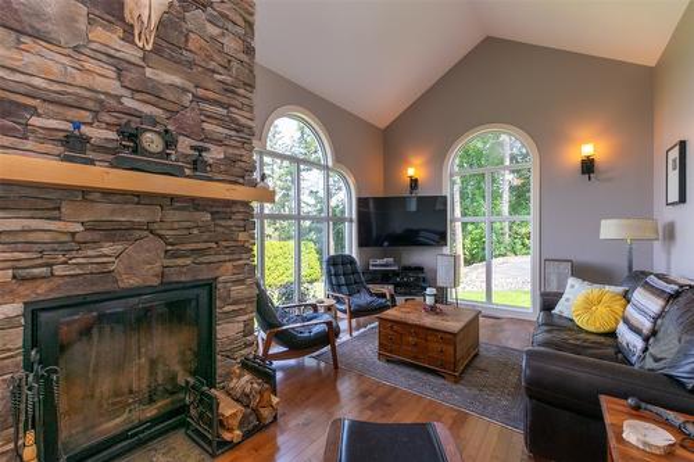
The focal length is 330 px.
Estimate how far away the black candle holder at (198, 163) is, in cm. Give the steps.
Edge pixels: (200, 144), (200, 177)
Physical size ≈ 22.7 cm
Apparent size = 177 - 144 = 33 px
Distance from the camera = focal length · physical size / apparent size = 330 · 22.7 / 33 = 227.0 cm
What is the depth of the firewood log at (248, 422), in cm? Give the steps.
Edge pixels: (245, 408), (245, 432)
Physical size ≈ 16.5 cm
Apparent size = 432 - 408 = 24 px
Distance from the camera = focal length · physical size / apparent size = 330 · 16.5 / 24 = 226.9 cm
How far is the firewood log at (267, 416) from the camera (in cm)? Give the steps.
Edge pixels: (254, 412), (277, 412)
Physical size ≈ 15.5 cm
Apparent size = 277 - 254 = 23 px
Distance from the camera = focal length · physical size / apparent size = 330 · 15.5 / 23 = 222.4 cm
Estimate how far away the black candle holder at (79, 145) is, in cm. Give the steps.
Edge pixels: (77, 121), (77, 163)
Physical size ≈ 21.6 cm
Apparent size = 163 - 121 = 42 px
Distance from the camera = focal length · physical size / apparent size = 330 · 21.6 / 42 = 169.7 cm
